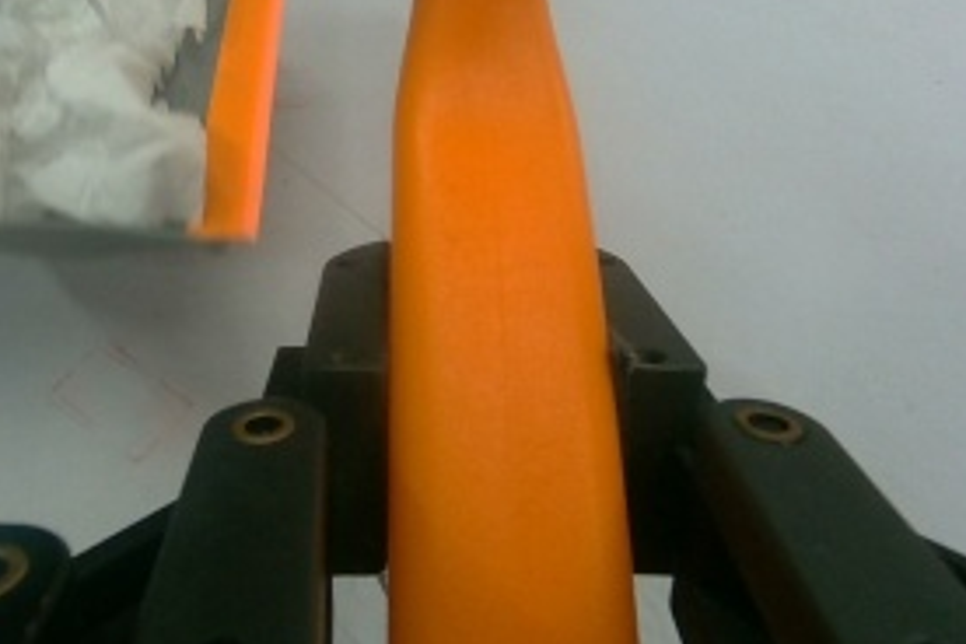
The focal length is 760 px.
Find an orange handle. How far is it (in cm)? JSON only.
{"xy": [509, 547], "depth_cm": 7.0}
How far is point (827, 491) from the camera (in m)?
0.06
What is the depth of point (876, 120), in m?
0.29
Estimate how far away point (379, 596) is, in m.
0.19
